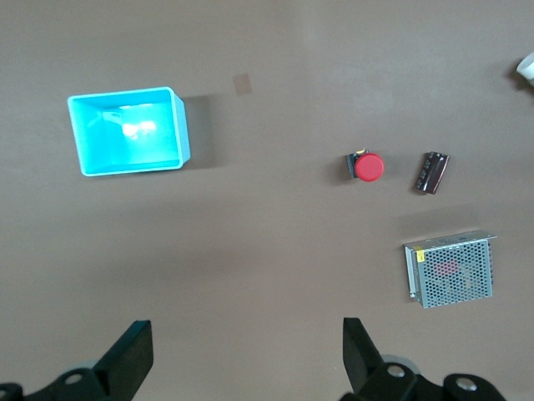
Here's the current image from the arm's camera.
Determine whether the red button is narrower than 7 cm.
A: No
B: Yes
B: Yes
